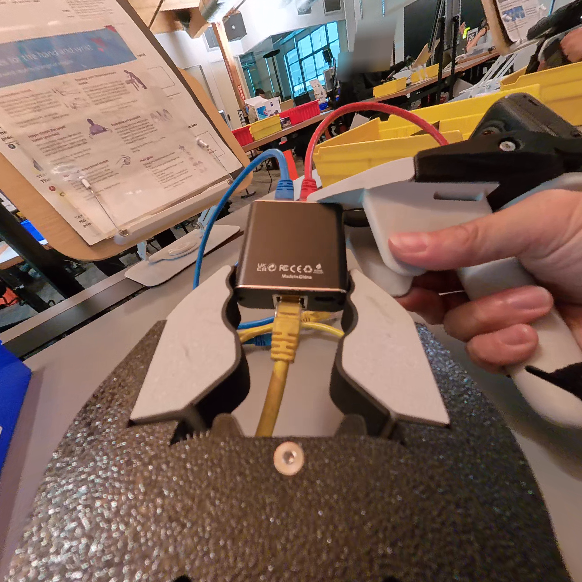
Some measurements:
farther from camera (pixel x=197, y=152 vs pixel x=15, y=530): pixel x=197, y=152
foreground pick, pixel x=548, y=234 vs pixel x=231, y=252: pixel x=548, y=234
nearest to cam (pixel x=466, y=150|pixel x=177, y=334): pixel x=177, y=334
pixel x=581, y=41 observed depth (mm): 485
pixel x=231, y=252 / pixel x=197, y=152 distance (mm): 178
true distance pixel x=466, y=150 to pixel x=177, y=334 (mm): 144
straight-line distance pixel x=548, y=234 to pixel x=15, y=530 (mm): 362
